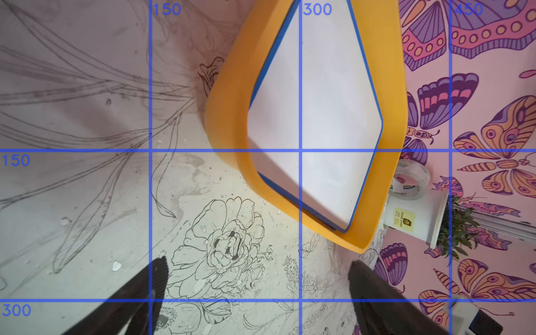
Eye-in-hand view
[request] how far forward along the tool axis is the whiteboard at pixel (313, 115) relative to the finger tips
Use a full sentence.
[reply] The forward distance from the fingertips along the tool axis to the whiteboard at pixel (313, 115) is 0.143 m.
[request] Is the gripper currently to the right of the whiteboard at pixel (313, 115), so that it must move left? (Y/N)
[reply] N.
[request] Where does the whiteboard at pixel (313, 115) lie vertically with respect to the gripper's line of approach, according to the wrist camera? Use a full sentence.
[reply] In the end effector frame, the vertical misalignment between the approach axis and the whiteboard at pixel (313, 115) is 0.039 m up.
